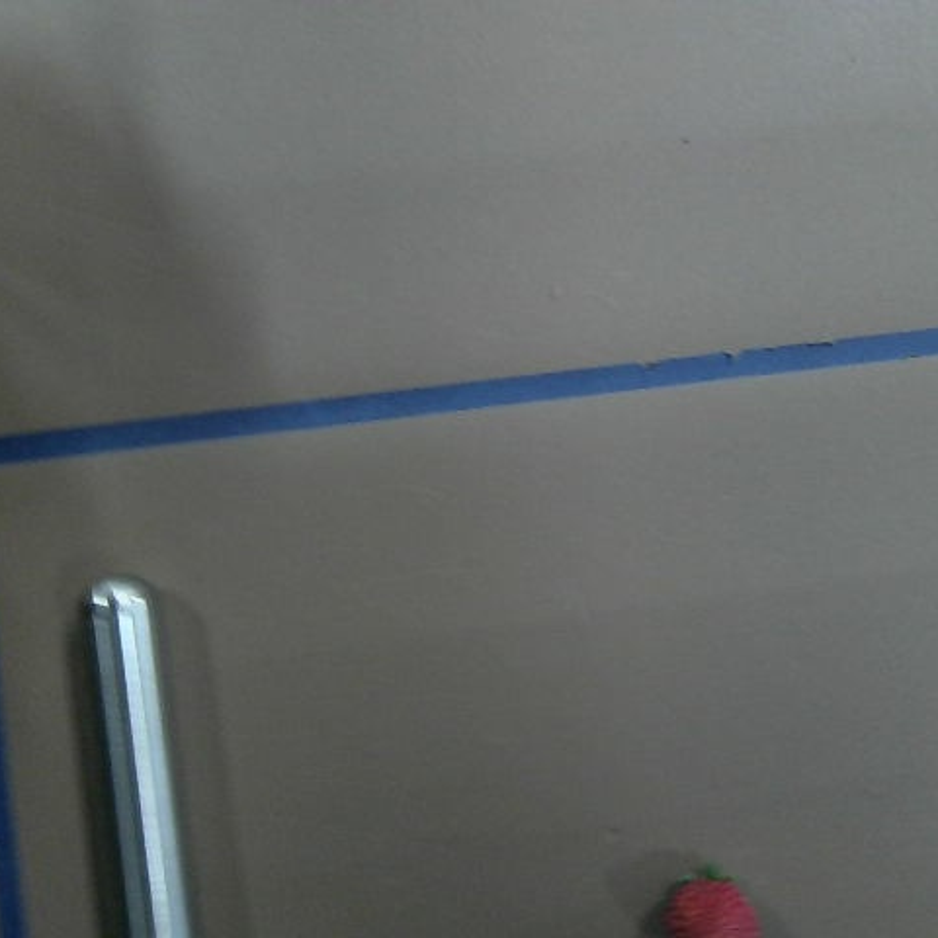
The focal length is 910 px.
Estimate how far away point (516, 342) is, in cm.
31.6
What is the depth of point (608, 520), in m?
0.32
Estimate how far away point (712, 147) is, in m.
0.32
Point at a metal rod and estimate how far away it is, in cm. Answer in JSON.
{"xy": [131, 698], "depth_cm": 29.0}
